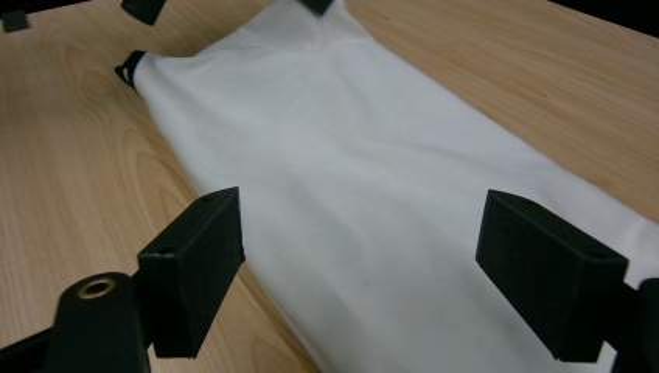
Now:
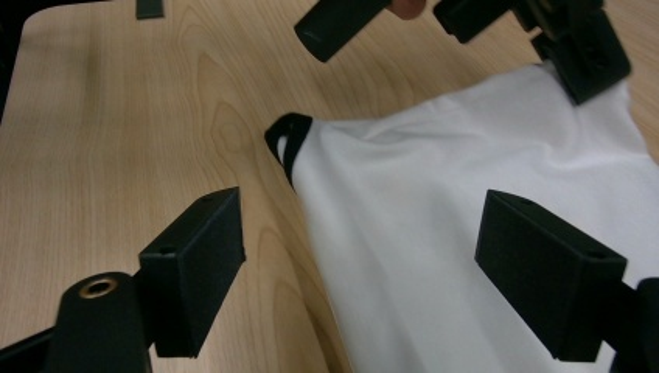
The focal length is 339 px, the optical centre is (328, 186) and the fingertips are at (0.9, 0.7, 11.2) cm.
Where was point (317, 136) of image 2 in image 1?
[152, 62]
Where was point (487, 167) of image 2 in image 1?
[278, 61]
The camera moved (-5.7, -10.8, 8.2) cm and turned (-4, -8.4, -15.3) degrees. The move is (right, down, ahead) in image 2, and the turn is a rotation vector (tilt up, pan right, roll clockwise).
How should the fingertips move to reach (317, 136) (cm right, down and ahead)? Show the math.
In image 1: (152, 62)
Lens distortion: small
Without the rotation = (152, 62) rotated by (4, 8.4, 15.3) degrees = (246, 7)
Disparity in y = 7 - 136 = -129 px
Pixels from centre = 7 - 186 = -179 px
Depth = (focal length × move down - pixels from centre × move ahead) / disparity = (339 × (-10.8) - (-179) × 8.2) / (-129) = (-3661.2 - (-1467.8)) / (-129) = -2193.4 / (-129) = 17.0 cm
Right of the camera = (x - centre x) × depth / focal length = (317 - 328) × 17.0 / 339 = -0.6 cm
Down from the camera = (y - centre y) × depth / focal length = (136 - 186) × 17.0 / 339 = -2.5 cm
From the fingertips = (right, down, depth) - fingertips = (-0.6, -2.5, 17.0) - (0.9, 0.7, 11.2) = (-1.5, -3.2, 5.8) cm
Would closing now pinch that exact spot? no
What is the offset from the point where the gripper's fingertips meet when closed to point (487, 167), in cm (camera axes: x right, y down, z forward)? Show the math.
In image 1: (278, 61)
Lens distortion: small
Without the rotation = (278, 61) rotated by (4, 8.4, 15.3) degrees = (365, 32)
Disparity in y = 32 - 167 = -135 px
Pixels from centre = 32 - 186 = -154 px
Depth = (focal length × move down - pixels from centre × move ahead) / disparity = (339 × (-10.8) - (-154) × 8.2) / (-135) = (-3661.2 - (-1262.8)) / (-135) = -2398.4 / (-135) = 17.8 cm
Right of the camera = (x - centre x) × depth / focal length = (487 - 328) × 17.8 / 339 = 8.3 cm
Down from the camera = (y - centre y) × depth / focal length = (167 - 186) × 17.8 / 339 = -1.0 cm
From the fingertips = (right, down, depth) - fingertips = (8.3, -1.0, 17.8) - (0.9, 0.7, 11.2) = (7.4, -1.7, 6.6) cm
Would closing now pinch that exact spot? no
